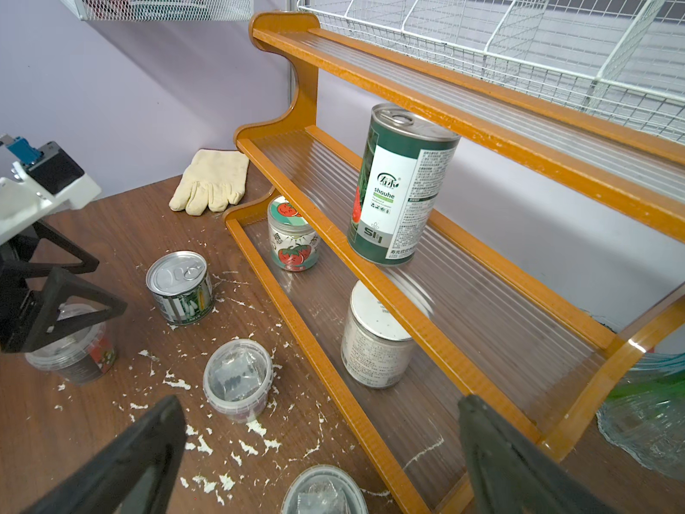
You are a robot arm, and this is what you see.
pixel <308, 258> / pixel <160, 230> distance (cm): 29
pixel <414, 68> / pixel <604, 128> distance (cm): 17
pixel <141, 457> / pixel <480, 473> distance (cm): 10
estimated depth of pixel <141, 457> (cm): 7
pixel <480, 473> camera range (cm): 9
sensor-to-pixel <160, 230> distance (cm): 50
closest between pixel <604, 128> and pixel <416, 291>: pixel <604, 128>
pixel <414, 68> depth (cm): 30
